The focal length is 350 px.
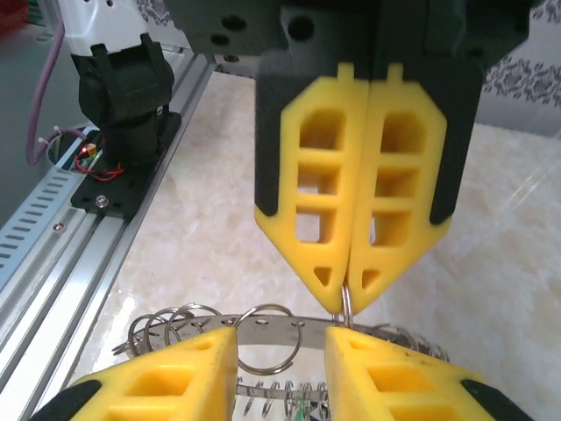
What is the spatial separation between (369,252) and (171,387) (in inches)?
2.25

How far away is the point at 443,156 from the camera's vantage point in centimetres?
8.5

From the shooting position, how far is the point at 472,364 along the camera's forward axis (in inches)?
13.18

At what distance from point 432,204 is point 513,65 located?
2.325 ft

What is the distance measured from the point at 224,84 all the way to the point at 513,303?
528 mm

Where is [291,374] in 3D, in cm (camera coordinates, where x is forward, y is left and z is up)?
(30.3, -0.9, -14.2)

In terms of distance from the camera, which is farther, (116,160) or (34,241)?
(116,160)

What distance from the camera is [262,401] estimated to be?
286 mm

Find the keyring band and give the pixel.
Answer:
[263, 326]

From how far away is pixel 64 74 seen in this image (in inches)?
21.43

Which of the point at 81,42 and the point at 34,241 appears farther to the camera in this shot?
the point at 34,241

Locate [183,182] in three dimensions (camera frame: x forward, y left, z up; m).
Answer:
(0.430, 0.121, 0.039)

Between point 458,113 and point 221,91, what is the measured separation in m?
0.548

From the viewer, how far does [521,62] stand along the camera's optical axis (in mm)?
615

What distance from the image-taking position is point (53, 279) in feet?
1.072

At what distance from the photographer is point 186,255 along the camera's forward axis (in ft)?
1.196

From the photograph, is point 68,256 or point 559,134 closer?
point 68,256

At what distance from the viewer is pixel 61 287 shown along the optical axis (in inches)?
12.72
